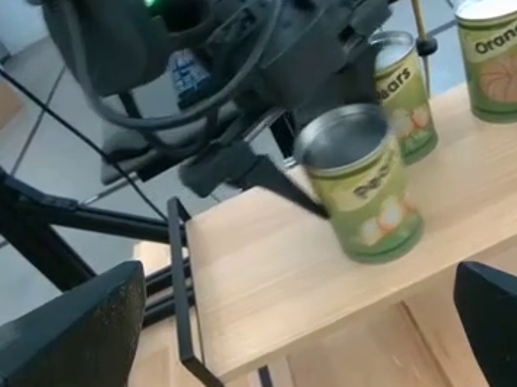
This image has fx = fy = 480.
[INFO] end effector lateral offset to the green-labelled can: 0.056 m to the right
[INFO] the green-labelled can distance along gripper axis: 0.203 m
